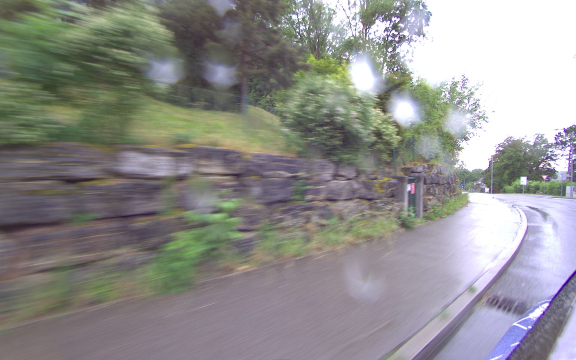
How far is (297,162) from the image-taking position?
5.76m

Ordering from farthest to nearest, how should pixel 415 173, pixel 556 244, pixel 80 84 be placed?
pixel 415 173
pixel 556 244
pixel 80 84

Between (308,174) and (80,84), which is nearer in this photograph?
(80,84)

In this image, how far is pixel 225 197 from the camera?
4.54 meters

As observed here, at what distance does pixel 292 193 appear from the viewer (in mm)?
5499

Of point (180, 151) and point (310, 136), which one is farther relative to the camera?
point (310, 136)

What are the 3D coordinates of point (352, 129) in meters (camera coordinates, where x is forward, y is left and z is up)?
(6.26, -1.43, 0.96)

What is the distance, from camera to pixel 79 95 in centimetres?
388

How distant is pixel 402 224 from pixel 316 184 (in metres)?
3.40

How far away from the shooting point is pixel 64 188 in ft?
10.5

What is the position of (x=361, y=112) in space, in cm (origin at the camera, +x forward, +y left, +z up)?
(663, -173, 138)

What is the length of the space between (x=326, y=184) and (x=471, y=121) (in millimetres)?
14342

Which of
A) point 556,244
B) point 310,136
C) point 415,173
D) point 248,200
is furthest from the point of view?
point 415,173

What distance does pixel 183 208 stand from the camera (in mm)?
4127

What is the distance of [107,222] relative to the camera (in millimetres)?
3401

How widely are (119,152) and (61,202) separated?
84 centimetres

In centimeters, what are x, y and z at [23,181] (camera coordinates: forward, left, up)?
(304, 266, -4)

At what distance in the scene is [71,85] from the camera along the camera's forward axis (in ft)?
11.9

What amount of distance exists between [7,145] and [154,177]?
1463mm

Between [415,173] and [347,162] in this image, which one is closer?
[347,162]

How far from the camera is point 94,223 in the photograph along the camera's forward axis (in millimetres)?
3320

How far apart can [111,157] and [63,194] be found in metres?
0.69

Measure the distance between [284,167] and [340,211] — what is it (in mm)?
1543
